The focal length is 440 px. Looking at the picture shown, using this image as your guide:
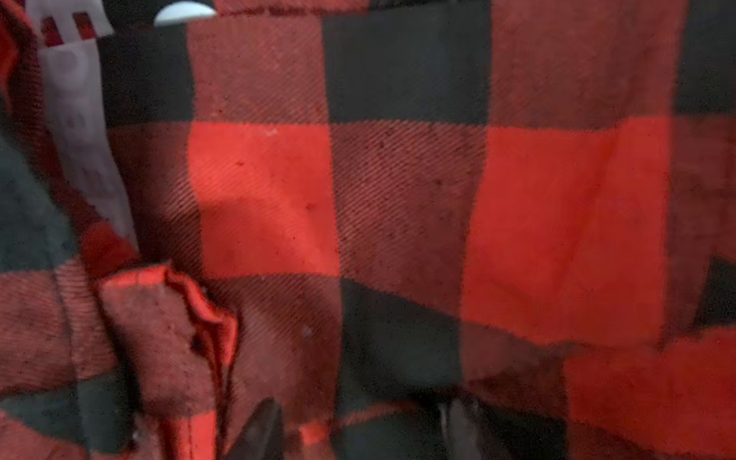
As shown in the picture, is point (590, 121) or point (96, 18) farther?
point (96, 18)

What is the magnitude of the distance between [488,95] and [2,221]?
10.0 cm

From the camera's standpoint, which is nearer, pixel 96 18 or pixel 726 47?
pixel 726 47

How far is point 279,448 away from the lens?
9.3 cm

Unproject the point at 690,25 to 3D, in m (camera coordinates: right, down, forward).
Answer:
(0.056, -0.034, 0.074)

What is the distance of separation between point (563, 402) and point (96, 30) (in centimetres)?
13.5

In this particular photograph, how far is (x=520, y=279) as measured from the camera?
0.093 meters

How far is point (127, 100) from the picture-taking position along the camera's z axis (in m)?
0.105

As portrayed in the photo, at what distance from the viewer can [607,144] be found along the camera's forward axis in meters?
0.084

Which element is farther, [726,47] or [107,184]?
[107,184]

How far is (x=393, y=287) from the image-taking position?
0.099 metres

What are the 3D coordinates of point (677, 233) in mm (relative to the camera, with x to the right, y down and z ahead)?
(56, 0, 81)

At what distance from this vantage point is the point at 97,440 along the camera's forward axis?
0.103 m

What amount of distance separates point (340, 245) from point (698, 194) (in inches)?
2.73

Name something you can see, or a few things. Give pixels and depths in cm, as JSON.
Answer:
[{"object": "checked cloth", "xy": [416, 187], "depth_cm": 9.3}]

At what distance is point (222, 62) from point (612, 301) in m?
0.096

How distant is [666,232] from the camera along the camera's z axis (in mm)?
81

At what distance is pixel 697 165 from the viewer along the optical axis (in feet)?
0.254
